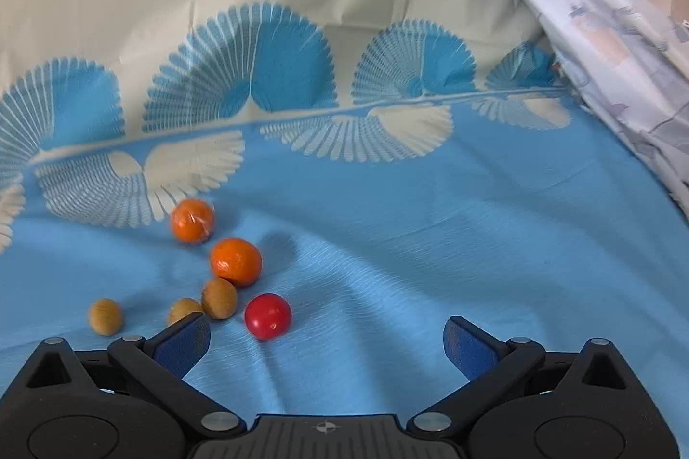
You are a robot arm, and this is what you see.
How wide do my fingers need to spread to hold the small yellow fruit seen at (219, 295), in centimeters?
2.4 centimeters
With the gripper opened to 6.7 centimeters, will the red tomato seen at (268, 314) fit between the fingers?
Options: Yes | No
Yes
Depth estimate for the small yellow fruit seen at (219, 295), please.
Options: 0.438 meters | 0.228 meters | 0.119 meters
0.228 meters
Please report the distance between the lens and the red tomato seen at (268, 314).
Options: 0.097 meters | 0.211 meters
0.211 meters
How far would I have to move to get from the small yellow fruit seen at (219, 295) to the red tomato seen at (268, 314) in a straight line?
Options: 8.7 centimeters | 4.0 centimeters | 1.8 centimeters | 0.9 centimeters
4.0 centimeters
